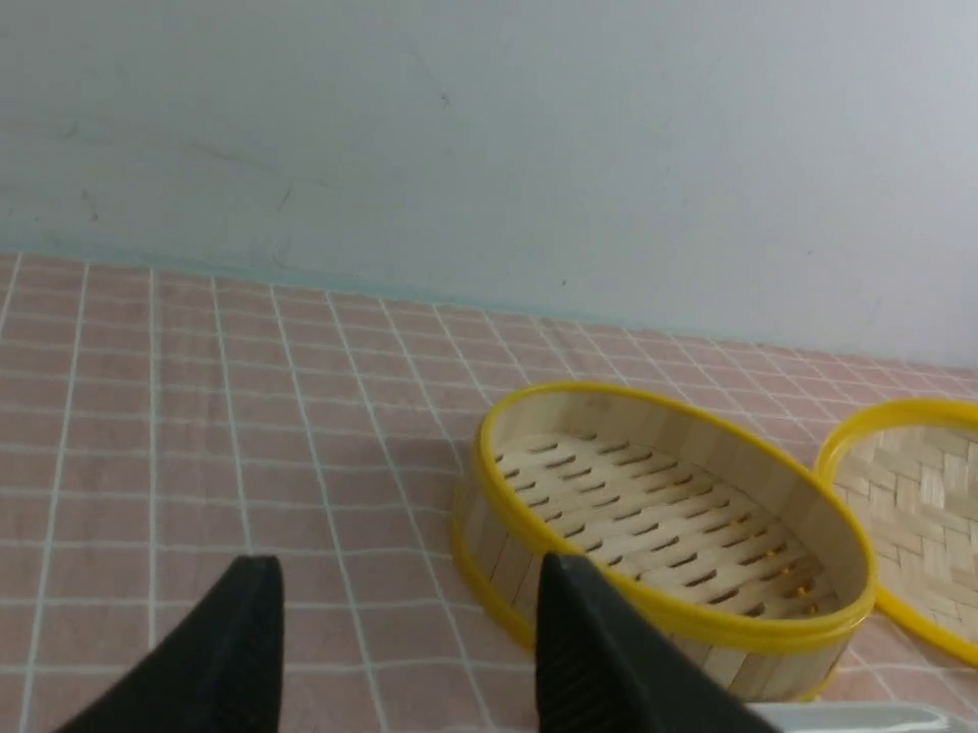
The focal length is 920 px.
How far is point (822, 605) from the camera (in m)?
0.50
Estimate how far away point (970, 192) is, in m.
0.89
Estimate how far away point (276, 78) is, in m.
0.70
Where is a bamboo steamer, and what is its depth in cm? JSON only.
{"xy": [621, 480], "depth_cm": 58.0}
